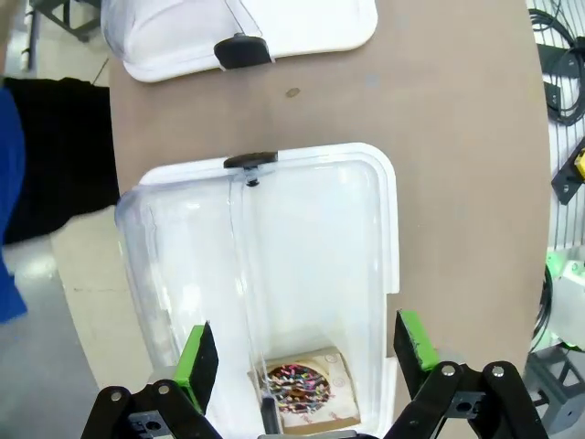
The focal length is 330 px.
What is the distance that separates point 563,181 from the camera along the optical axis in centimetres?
48.8

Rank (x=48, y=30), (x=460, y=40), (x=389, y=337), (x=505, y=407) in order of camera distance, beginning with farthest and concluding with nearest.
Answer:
(x=48, y=30) > (x=389, y=337) > (x=460, y=40) > (x=505, y=407)

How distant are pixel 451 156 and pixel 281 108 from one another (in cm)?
21.3

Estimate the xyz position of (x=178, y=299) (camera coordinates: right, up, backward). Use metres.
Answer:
(-0.151, -0.100, -0.417)

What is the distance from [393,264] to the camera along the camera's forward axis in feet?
1.21

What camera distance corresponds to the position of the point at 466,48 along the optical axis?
33.7 centimetres

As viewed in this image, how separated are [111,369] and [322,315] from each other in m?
1.65

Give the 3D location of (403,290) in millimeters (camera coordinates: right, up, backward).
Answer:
(145, -86, -407)

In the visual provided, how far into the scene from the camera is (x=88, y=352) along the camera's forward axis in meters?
1.50

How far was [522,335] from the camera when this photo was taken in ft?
1.37

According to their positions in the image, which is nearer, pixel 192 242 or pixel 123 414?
pixel 123 414

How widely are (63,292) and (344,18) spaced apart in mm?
1792

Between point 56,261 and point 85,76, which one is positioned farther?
point 56,261

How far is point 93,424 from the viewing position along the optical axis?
0.07 m

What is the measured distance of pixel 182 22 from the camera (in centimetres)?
33.9

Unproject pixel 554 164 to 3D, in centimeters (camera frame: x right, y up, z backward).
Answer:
(51.6, 11.8, -49.7)

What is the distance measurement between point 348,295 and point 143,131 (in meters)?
0.33

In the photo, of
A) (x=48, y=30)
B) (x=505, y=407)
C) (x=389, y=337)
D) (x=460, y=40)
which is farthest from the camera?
(x=48, y=30)

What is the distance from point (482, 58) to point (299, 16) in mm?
238

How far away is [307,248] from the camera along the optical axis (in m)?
0.39

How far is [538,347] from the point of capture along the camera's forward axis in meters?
0.56

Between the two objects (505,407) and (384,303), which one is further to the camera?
(384,303)

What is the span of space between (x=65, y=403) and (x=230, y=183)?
230.2 cm
